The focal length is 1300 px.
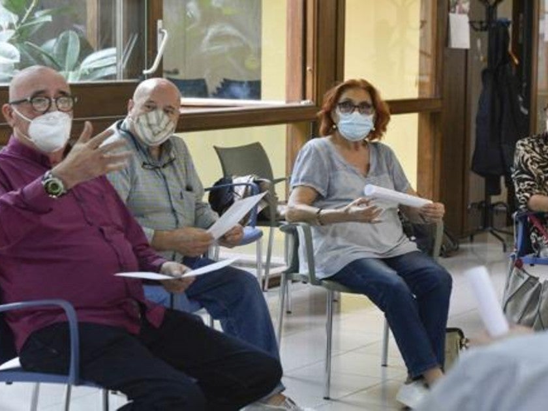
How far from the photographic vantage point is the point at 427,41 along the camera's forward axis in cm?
845

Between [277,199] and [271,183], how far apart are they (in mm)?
602

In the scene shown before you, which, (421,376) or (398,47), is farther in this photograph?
(398,47)

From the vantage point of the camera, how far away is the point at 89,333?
3501 mm

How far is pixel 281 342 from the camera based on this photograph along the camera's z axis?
5.84m

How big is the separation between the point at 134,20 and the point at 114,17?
12 centimetres

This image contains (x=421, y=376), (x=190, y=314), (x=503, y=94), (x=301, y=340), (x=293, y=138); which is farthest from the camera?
(x=503, y=94)

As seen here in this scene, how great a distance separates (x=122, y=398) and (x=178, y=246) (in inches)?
36.3

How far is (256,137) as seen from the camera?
6990 millimetres

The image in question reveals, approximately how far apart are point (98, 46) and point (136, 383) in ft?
8.78

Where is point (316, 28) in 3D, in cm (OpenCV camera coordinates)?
(23, -98, 723)

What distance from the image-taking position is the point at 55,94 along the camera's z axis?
386cm

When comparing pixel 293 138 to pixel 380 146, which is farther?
pixel 293 138

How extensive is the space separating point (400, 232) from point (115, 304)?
68.0 inches

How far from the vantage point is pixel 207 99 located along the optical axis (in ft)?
22.2

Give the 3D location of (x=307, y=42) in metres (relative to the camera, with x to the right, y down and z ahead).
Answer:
(0.19, -0.90, 7.24)

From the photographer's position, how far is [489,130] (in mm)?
8835

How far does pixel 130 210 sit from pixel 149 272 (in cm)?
61

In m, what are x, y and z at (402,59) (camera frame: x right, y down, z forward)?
(0.82, -0.93, 8.30)

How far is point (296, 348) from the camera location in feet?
18.9

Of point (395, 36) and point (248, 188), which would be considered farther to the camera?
point (395, 36)

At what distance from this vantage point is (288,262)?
17.7 ft

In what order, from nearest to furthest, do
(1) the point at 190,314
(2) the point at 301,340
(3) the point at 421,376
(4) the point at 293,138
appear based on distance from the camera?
(1) the point at 190,314
(3) the point at 421,376
(2) the point at 301,340
(4) the point at 293,138
